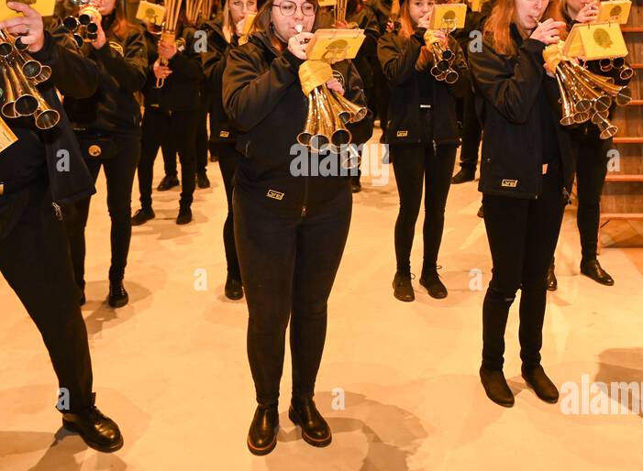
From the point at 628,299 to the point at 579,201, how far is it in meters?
0.70

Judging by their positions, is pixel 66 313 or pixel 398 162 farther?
pixel 398 162

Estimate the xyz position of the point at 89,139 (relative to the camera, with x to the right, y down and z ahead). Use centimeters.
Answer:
(-117, -48, 422)

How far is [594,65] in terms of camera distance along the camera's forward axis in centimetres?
388

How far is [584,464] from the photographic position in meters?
2.99

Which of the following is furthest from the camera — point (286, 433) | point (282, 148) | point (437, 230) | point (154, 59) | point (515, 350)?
point (154, 59)

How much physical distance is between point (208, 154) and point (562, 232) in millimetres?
3978

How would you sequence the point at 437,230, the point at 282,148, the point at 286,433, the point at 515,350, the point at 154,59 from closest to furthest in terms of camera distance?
the point at 282,148 → the point at 286,433 → the point at 515,350 → the point at 437,230 → the point at 154,59

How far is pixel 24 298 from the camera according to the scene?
113 inches

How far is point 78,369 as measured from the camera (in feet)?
10.0

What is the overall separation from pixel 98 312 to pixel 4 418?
3.81 feet

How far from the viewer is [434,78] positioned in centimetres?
439

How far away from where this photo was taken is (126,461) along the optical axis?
9.98 ft

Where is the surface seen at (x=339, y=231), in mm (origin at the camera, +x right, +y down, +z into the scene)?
(65, -15, 2919)

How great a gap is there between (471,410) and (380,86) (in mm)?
4747

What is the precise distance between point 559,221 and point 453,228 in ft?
9.07

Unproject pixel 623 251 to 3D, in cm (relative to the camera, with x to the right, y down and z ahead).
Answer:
(196, 10, 540)

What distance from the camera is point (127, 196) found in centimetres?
445

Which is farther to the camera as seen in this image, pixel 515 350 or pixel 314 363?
pixel 515 350

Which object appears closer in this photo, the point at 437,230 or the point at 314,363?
the point at 314,363

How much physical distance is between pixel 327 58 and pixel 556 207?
1.17 meters

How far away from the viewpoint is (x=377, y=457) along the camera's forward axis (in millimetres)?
3054

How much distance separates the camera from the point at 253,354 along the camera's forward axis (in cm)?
304
